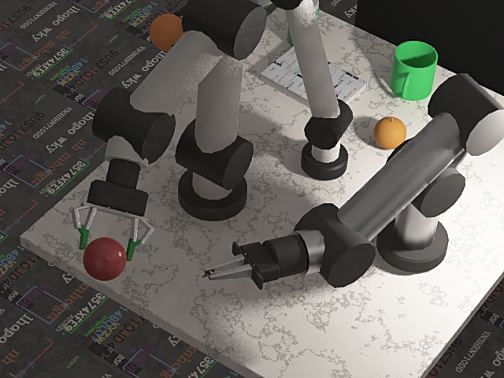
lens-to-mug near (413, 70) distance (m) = 3.16
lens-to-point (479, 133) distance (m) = 2.69
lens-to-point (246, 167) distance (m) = 2.93
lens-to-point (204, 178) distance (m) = 2.91
